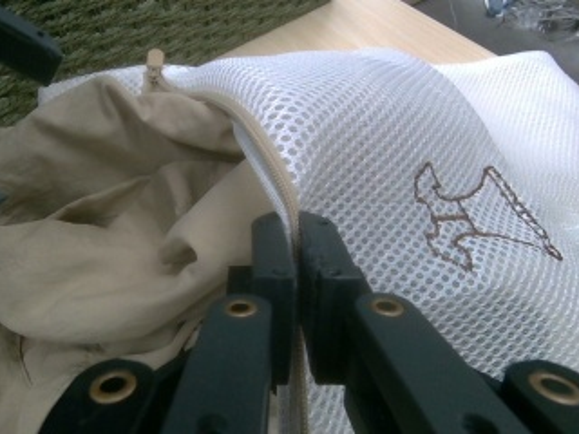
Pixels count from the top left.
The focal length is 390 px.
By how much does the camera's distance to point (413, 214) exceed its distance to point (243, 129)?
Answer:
4.4 centimeters.
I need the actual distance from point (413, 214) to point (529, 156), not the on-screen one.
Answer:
18.7 centimeters.
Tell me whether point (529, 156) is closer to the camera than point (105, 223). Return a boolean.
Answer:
False
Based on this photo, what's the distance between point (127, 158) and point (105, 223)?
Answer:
3.2 centimeters.
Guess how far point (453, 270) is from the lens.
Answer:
17.5 centimeters.
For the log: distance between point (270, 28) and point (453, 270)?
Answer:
31.0 centimeters.
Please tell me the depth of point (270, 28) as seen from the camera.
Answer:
38.6 centimeters.
